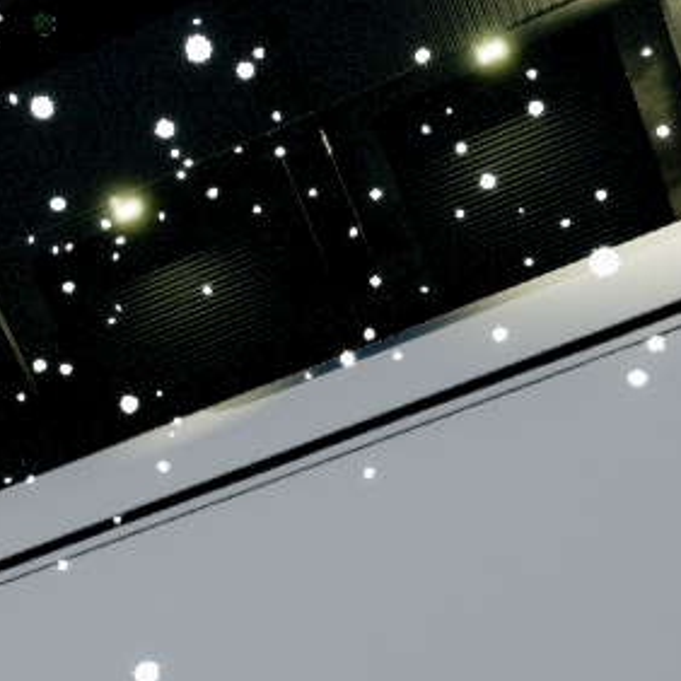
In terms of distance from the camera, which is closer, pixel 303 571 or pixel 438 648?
pixel 438 648

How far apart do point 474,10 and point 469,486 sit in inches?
428

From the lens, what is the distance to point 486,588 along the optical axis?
642 centimetres

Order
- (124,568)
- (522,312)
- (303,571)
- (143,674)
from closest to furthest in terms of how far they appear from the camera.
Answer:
(143,674) < (303,571) < (124,568) < (522,312)

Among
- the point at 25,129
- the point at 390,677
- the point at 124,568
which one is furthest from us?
the point at 25,129

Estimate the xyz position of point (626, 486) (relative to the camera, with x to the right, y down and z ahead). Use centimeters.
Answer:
(254, 131, 717)

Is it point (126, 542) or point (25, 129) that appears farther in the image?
point (25, 129)

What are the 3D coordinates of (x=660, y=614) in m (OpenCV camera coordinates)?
(2.10, 1.82, 5.35)

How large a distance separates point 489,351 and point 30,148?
10547 mm

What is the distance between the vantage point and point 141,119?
624 inches

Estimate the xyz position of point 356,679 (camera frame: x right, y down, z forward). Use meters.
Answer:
(0.09, 2.55, 5.90)

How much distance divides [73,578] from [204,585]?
2903 mm

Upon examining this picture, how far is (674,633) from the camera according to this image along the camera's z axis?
513 centimetres

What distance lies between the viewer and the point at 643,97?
15.9 m

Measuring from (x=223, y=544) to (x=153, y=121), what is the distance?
984 centimetres

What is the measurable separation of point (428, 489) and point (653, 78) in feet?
36.5

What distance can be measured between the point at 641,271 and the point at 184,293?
30.2ft

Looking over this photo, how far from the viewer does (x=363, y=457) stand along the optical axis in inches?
419

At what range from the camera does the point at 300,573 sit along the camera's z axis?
7.97 meters

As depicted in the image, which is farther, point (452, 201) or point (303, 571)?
point (452, 201)

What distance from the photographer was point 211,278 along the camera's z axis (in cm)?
1681

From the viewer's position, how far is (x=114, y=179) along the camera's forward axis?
16.1 metres

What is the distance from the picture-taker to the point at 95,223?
16256 millimetres
